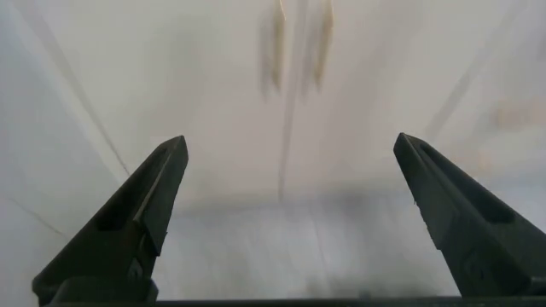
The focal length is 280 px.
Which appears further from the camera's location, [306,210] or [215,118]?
[306,210]

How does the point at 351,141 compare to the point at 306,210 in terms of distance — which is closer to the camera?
the point at 351,141

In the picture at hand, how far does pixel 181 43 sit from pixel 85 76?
0.172 meters

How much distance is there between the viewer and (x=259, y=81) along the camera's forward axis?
1.736ft

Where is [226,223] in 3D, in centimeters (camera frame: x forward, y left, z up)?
(95.4, 14.3, -22.5)

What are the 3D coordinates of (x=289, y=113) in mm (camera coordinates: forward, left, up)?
(607, -44, 91)

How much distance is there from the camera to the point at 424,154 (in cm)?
11.8

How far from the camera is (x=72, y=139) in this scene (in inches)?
20.14

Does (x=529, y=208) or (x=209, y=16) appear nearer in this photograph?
(x=209, y=16)

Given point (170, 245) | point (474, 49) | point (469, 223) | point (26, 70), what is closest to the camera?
point (469, 223)

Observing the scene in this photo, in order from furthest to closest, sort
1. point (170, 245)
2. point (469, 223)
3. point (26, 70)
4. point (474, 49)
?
1. point (170, 245)
2. point (474, 49)
3. point (26, 70)
4. point (469, 223)

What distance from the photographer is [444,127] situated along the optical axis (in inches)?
29.35

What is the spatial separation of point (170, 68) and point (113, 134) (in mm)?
209

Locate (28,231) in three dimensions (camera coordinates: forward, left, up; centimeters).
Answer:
(42.7, 36.1, -11.4)

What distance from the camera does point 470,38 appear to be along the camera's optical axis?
53.3 cm

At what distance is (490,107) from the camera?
2.337 ft

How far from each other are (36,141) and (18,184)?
68 millimetres

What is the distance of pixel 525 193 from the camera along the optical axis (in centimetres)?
109.9

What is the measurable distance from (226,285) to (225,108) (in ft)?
1.781

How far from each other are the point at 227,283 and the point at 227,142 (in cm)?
44.7

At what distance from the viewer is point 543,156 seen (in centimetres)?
97.5

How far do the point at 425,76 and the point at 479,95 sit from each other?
0.195m

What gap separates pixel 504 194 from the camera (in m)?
1.083
